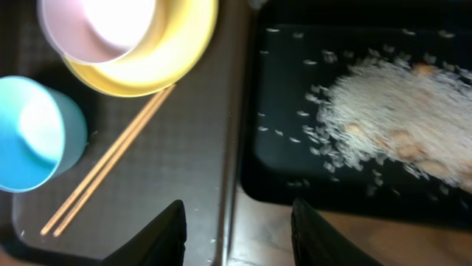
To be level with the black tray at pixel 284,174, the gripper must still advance 0.140 m.
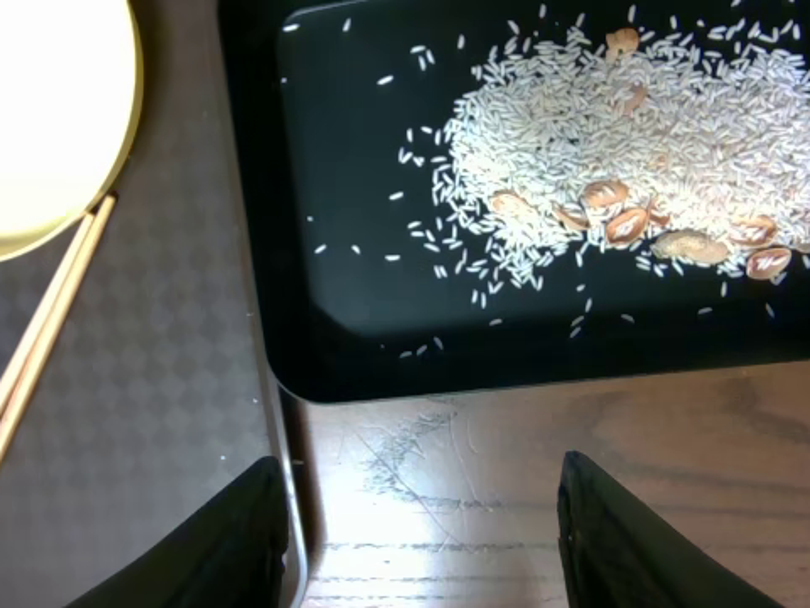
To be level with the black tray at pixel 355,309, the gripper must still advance 0.165 m.
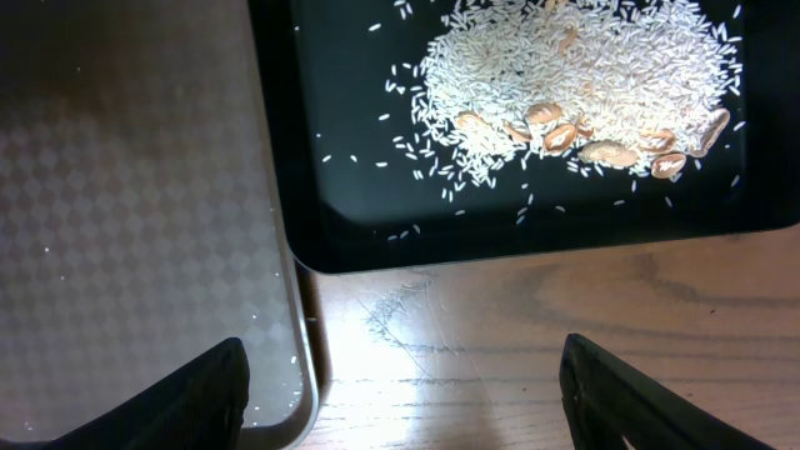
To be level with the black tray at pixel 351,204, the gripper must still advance 0.166 m.
